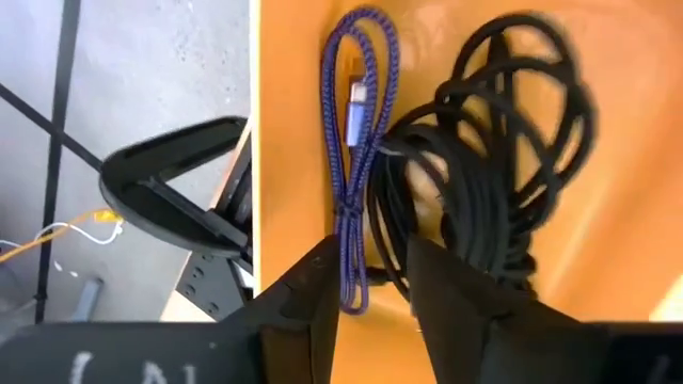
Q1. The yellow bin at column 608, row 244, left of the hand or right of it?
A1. right

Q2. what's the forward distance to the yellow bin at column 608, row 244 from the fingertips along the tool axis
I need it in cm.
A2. 3.6 cm

